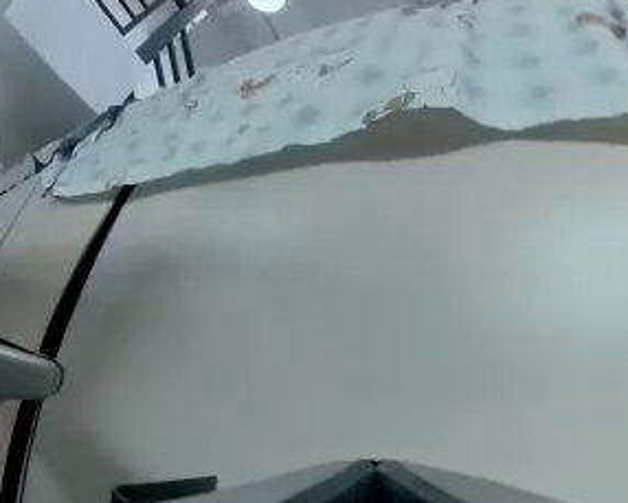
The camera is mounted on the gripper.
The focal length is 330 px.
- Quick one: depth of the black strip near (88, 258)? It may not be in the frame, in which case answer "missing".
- Close to 614 mm.
